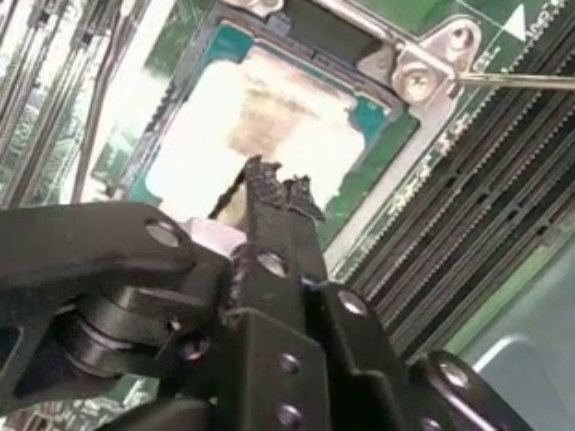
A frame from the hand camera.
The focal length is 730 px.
Query: Need depth of the point at column 242, row 56 from the camera.
Result: 16.6 cm
Query: Estimate the distance that separates the point at column 314, row 231 and the point at column 155, row 50.
Result: 5.6 cm
Query: Measured from the camera, is the point at column 491, row 203 farther than the point at column 188, row 115? Yes or no?
Result: Yes
Query: Tell me the distance from the camera to the point at column 367, row 11.
Result: 16.7 cm
Query: How far is the point at column 290, row 172 from me, looking through this camera?
Result: 17.9 cm
